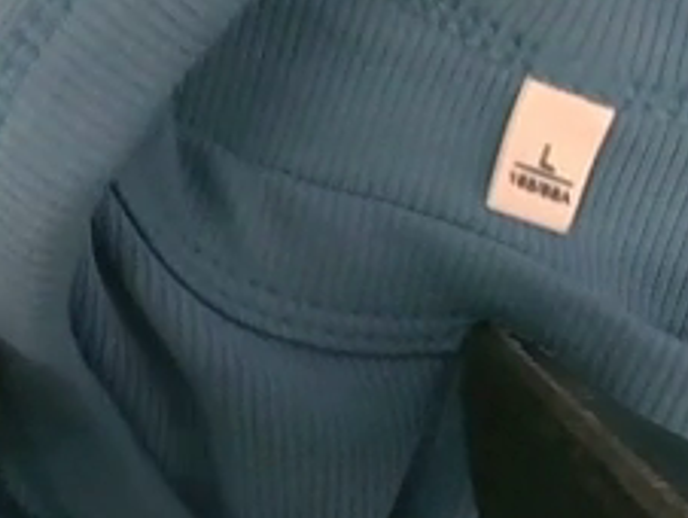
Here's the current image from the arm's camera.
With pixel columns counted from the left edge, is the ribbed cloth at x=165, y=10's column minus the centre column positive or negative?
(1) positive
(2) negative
2
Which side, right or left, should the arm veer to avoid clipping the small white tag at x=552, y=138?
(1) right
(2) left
2
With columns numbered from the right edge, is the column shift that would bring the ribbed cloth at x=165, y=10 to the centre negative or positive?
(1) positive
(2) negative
2
